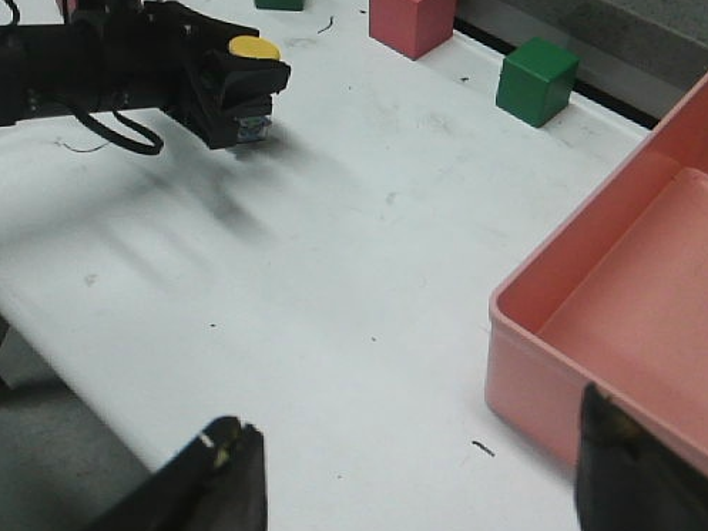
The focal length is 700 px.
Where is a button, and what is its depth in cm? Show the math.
Location: (244, 46)
Edge pixels: (228, 45), (278, 49)
Span in pixels = √((278 − 228)² + (49 − 45)²) = 50 px
Real span ≈ 3.8 cm
Distance from the camera = focal length × real span ÷ span in pixels = 700 × 3.8 ÷ 50 = 53.2 cm
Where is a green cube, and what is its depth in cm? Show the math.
Location: (539, 73)
Edge pixels: (519, 118), (552, 44)
Span in pixels = √((552 − 519)² + (118 − 44)²) = 81 px
Real span ≈ 6.7 cm
Distance from the camera = focal length × real span ÷ span in pixels = 700 × 6.7 ÷ 81 = 57.9 cm
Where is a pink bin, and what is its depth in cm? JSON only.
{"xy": [697, 291], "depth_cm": 50.5}
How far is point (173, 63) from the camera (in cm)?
47.9
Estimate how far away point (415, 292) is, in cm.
49.6
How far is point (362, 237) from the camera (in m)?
0.526
